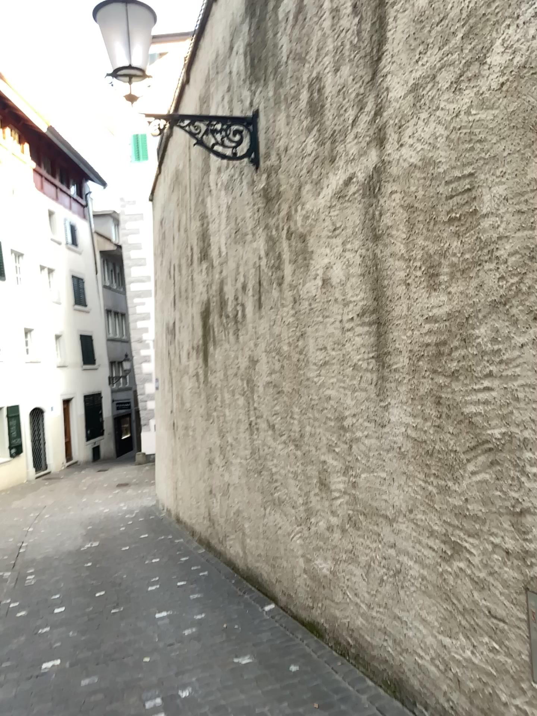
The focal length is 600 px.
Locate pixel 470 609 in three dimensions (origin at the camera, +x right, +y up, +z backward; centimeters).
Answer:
(73, -94, -215)

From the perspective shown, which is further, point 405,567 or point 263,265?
point 263,265

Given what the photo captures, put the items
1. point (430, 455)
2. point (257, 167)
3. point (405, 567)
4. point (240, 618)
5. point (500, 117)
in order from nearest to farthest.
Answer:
1. point (500, 117)
2. point (430, 455)
3. point (405, 567)
4. point (240, 618)
5. point (257, 167)

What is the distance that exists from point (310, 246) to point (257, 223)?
1266 millimetres

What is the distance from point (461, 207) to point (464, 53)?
20.9 inches

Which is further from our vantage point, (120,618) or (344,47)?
(120,618)

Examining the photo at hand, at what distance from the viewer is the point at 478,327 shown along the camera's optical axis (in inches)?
80.1

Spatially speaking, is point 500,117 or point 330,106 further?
point 330,106

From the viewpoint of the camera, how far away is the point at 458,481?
2.18m

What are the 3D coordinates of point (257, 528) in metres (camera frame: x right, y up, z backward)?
(-0.08, -1.49, -4.99)

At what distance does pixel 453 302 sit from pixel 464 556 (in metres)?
0.93

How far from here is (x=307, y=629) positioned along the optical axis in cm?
399

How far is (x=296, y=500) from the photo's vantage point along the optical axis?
13.1 ft

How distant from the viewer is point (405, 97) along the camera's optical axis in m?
2.47

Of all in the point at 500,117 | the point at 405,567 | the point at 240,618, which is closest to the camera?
the point at 500,117

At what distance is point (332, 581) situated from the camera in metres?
3.44

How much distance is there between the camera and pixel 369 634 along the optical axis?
9.86 feet

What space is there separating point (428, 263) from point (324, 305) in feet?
3.53

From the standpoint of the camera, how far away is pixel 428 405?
2.37 meters

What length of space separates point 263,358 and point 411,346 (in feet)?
7.59

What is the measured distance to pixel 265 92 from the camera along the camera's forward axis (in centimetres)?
444

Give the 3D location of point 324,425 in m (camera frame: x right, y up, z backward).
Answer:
(0.33, -0.43, -3.45)

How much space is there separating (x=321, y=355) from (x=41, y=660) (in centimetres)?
282
